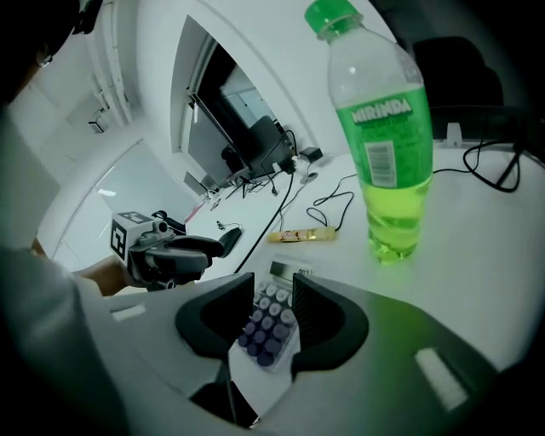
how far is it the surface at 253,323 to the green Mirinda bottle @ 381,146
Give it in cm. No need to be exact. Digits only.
22
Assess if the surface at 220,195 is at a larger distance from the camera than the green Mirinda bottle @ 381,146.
Yep
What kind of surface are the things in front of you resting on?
A white tabletop.
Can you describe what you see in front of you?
My black gripper fingers are pointed at a calculator with purple and white round keys lying on a white table. A yellow packaged item and a plastic bottle of green drink are nearby, with black cables running across the table. Further back there are monitors, and another gripper-like device with a black-and-white marker is on the left.
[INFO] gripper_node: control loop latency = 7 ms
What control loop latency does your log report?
7 ms.
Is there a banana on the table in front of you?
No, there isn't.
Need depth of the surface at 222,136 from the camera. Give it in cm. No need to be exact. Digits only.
45
